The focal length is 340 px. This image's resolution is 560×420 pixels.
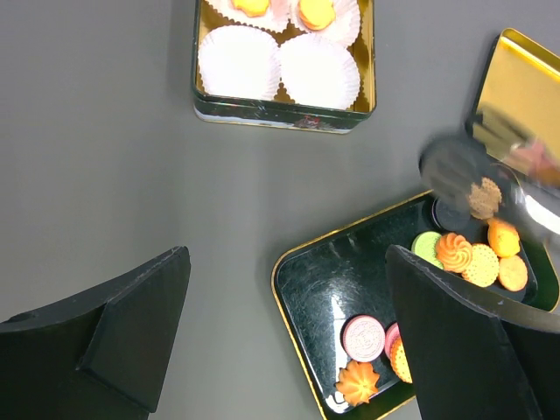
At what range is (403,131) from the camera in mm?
390

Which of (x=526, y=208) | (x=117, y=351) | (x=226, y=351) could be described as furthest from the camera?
(x=226, y=351)

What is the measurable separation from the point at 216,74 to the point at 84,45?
0.130 metres

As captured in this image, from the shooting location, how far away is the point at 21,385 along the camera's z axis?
0.061m

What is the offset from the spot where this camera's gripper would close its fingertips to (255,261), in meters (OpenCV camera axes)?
(-0.029, 0.030, 0.184)

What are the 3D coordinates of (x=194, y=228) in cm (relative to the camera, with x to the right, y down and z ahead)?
(-8.5, 1.7, 32.3)

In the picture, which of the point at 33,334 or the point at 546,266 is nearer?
the point at 33,334

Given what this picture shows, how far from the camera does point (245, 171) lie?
341 millimetres

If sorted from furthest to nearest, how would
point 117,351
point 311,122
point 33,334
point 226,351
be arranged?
point 311,122
point 226,351
point 117,351
point 33,334

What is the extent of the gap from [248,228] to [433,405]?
0.824ft

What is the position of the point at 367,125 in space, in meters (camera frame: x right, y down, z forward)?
(0.092, -0.095, 0.380)

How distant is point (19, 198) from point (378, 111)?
362 millimetres

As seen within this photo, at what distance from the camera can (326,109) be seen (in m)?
0.315

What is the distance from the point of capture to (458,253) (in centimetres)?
35.7

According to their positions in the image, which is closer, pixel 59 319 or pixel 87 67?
pixel 59 319

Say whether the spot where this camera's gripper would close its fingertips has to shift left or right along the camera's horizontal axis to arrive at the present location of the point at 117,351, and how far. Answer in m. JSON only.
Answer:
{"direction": "left", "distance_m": 0.045}

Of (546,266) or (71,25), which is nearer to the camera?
(71,25)

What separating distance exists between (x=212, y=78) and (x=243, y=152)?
2.95 inches

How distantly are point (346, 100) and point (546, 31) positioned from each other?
1.131 ft

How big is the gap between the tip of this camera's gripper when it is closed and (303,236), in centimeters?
19.9

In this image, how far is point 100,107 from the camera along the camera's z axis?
31.6 centimetres

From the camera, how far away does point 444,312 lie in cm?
9.1

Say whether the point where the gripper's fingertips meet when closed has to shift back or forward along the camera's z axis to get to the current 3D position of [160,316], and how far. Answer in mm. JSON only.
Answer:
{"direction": "back", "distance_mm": 32}

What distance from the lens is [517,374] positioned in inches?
2.45

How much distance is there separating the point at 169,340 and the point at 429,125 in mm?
377

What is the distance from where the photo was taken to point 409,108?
396 millimetres

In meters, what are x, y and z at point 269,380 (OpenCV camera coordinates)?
(-0.015, 0.161, 0.323)
